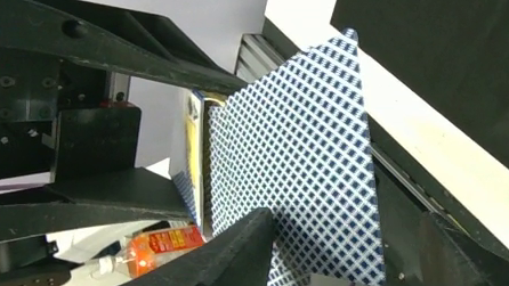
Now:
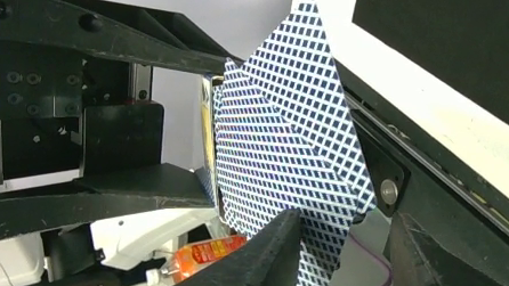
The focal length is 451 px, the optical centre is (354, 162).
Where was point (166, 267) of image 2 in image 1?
[120, 254]
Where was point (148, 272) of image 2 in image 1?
[102, 260]
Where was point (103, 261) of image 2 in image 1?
[55, 254]
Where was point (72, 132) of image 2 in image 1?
[44, 135]
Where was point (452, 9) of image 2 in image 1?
[431, 25]
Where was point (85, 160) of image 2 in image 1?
[56, 164]
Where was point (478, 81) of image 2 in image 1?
[452, 98]
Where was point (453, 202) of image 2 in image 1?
[419, 213]
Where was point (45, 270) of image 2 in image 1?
out of view
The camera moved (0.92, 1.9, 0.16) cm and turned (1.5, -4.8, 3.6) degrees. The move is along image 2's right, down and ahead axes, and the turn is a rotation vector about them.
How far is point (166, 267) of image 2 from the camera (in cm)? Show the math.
Same point in image 1: (120, 254)
Lens distortion: small
With the camera's turn undone = (120, 254) rotated by (-1.5, 4.8, -3.6) degrees = (171, 276)
Parallax in y = 276 - 267 = 9 px, too small to triangulate
Depth: about 89.1 cm
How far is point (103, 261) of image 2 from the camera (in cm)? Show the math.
Same point in image 1: (55, 254)
Lens distortion: small
With the camera's turn undone = (55, 254) rotated by (-1.5, 4.8, -3.6) degrees = (111, 278)
Parallax in y = 278 - 261 = 17 px
Pixels from centre = 278 - 162 = 116 px
Depth = (focal length * move down - pixels from centre * move ahead) / parallax = (451 * 1.9 - 116 * 0.16) / 17 = (856.9 - 18.56) / 17 = 838.34 / 17 = 49.3 cm
